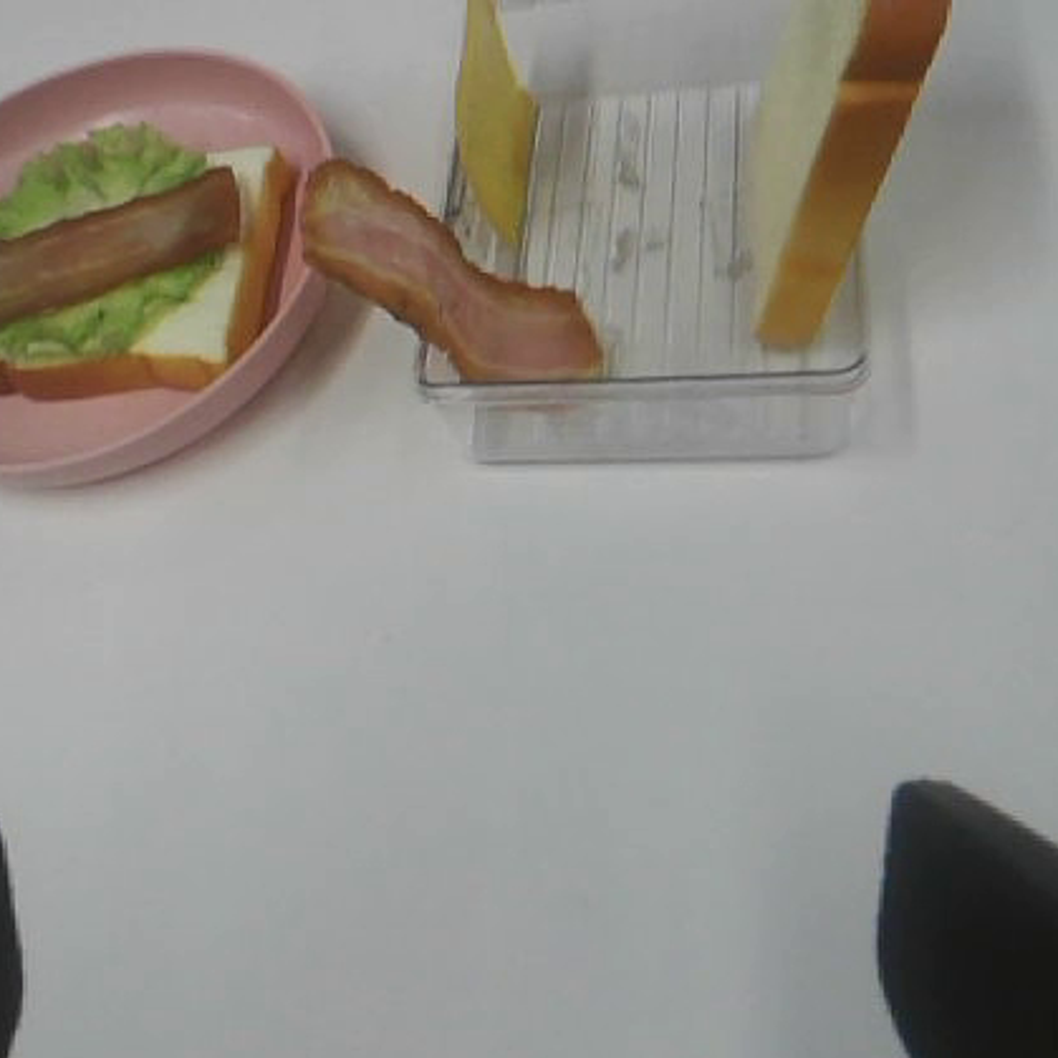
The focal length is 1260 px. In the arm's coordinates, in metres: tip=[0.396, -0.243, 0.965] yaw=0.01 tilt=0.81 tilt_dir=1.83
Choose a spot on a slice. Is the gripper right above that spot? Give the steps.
Slice: at (849, 56)
Where the gripper would land: (629, 1037)
Error right in the picture ≈ 0.076 m
Error up in the picture ≈ 0.224 m
Picture right, in the arm's axes = (cos(yaw), sin(yaw)) = (cos(0.01), sin(0.01)) = (1.000, 0.010)
Picture up, in the arm's axes = (-sin(yaw), cos(yaw)) = (-0.010, 1.000)
Move = error right × picture right + error up × picture up = 0.076 × (1.000, 0.010) + 0.224 × (-0.010, 1.000) = (0.074, 0.225) m
Goal = tip + move = (0.396, -0.243) + (0.074, 0.225) = (0.470, -0.018) m
Distance to move = √(0.074² + 0.225²) = 0.237 m
Lined up (within 0.02 m)? 0.237 ≥ 0.02, so no
